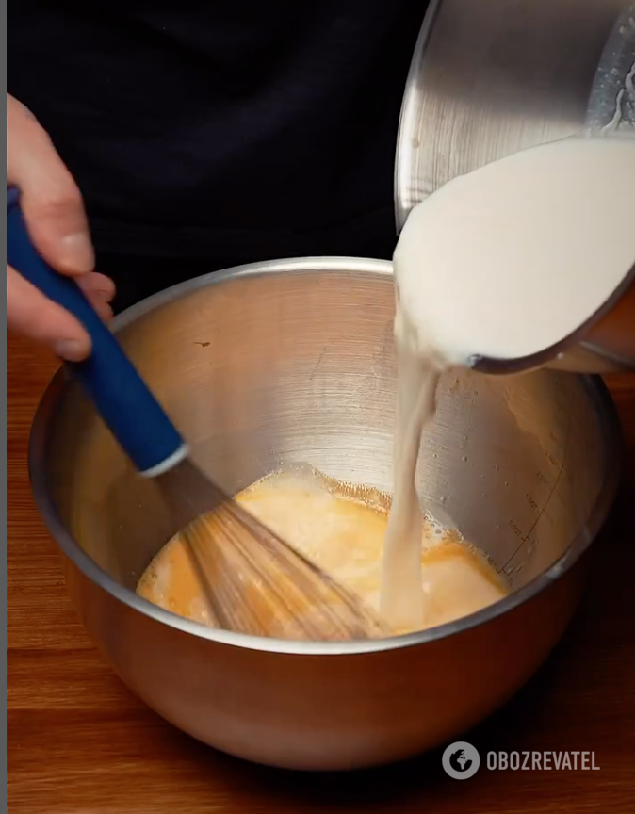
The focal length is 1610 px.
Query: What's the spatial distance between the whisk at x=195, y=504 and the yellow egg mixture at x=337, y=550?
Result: 3.4 inches
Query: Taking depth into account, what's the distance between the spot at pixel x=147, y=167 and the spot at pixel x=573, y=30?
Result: 9.6 inches
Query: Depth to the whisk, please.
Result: 27.5 inches
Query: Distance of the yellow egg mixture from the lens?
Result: 29.7 inches
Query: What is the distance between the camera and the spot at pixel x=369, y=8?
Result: 29.3 inches
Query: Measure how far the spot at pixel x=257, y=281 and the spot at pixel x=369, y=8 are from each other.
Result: 5.4 inches
